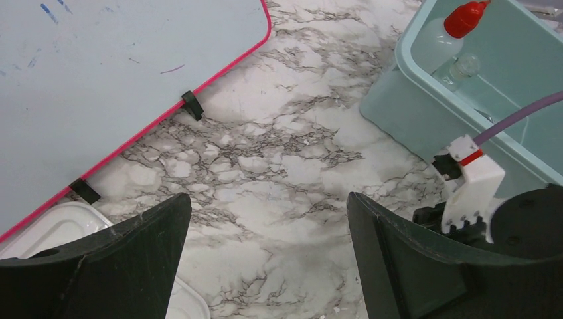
Q1. Suppose the teal bin at (427, 114) moved straight down the image without any sideways drift. Would it end up in the left half of the frame?
A1. no

Q2. When adding a border on one side to centre the red cap at (462, 21), which side is left without a border, right or left?
A2. left

Q3. To hide the part of the teal bin at (427, 114), which half of the photo should you cover, the left or right?
A3. right

